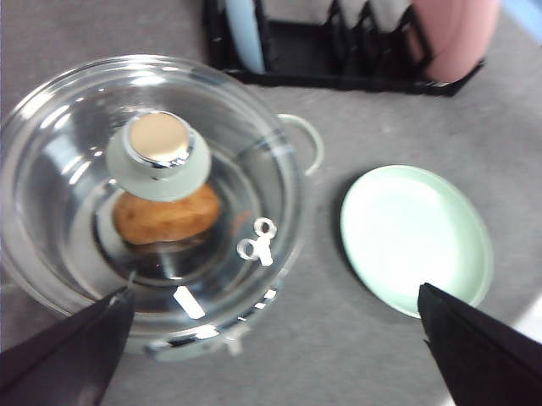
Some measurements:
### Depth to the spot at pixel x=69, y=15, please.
20.6in.

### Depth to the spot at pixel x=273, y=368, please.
15.8in.

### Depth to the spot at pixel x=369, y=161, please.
21.6in.

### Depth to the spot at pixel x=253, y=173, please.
16.2in.

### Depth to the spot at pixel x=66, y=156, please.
13.4in.

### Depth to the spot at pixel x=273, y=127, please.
14.3in.

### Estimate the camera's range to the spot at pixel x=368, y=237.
19.4in.

